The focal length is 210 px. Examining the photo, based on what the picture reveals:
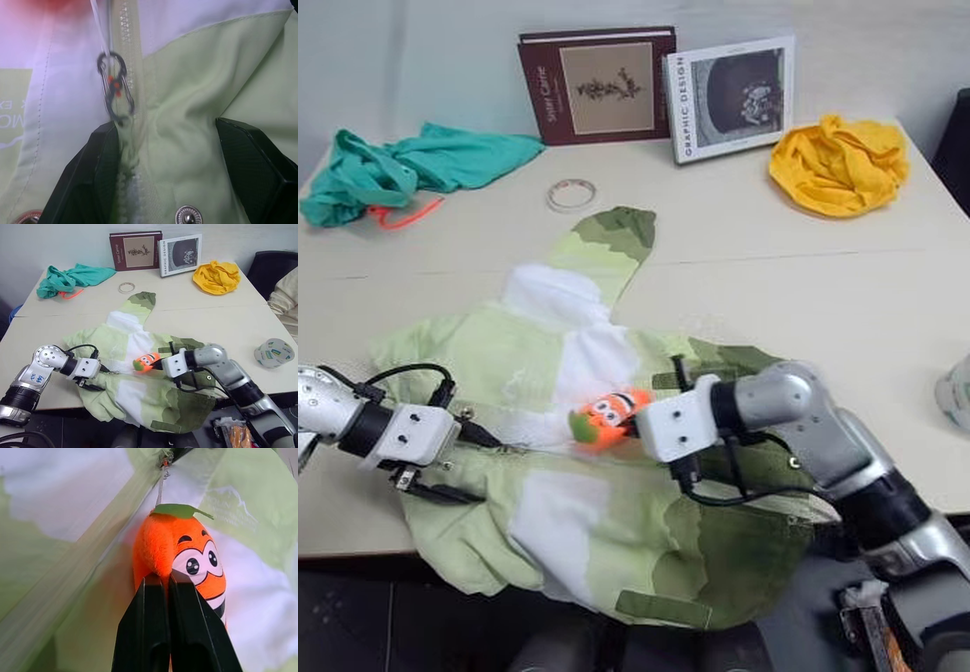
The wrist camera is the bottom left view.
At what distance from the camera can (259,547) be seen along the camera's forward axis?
0.190m

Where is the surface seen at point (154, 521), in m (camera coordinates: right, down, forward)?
(0.003, -0.020, 0.106)

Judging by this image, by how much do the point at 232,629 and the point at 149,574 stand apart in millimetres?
87

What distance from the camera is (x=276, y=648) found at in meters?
0.153

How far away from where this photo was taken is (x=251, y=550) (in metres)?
0.182

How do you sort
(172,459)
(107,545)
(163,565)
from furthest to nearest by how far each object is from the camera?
1. (172,459)
2. (107,545)
3. (163,565)

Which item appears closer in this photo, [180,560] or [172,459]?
[180,560]

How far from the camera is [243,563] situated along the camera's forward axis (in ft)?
0.557

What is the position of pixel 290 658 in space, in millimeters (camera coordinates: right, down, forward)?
(106, 74, 154)

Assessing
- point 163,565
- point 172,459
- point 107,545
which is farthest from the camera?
point 172,459

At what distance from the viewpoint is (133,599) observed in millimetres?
74

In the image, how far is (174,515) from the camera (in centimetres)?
11.4

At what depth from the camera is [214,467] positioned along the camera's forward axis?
19.0 cm

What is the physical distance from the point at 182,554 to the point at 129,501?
0.067m

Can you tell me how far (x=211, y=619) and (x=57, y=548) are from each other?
87 millimetres

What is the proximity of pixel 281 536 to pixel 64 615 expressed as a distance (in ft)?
0.743

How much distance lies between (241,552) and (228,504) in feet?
0.150

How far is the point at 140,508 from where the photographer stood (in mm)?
152

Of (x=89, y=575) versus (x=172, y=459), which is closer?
(x=89, y=575)

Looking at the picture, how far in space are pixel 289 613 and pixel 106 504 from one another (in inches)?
6.68

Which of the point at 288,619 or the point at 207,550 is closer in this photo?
the point at 207,550

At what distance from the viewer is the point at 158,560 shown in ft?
0.306

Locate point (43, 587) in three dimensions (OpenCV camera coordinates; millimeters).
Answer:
(-52, 14, 103)
